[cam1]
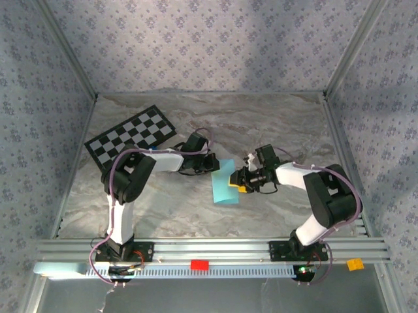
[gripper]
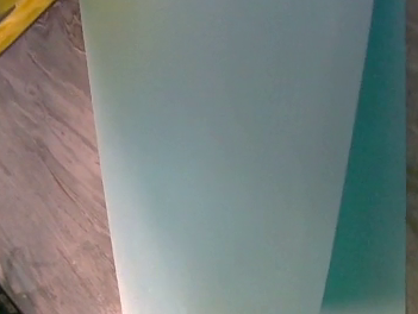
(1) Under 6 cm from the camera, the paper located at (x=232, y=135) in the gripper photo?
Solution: No.
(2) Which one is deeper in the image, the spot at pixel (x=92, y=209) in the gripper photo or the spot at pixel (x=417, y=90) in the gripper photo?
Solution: The spot at pixel (x=92, y=209) in the gripper photo.
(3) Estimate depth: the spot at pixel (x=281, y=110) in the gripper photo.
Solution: Approximately 9.1 cm.
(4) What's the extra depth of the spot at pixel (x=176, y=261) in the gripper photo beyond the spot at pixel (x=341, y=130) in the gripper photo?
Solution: Approximately 4.9 cm.
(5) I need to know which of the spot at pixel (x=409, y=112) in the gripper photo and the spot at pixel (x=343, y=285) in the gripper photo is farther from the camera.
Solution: The spot at pixel (x=343, y=285) in the gripper photo.
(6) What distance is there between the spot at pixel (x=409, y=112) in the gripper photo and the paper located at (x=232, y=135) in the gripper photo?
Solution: Approximately 3.9 cm.
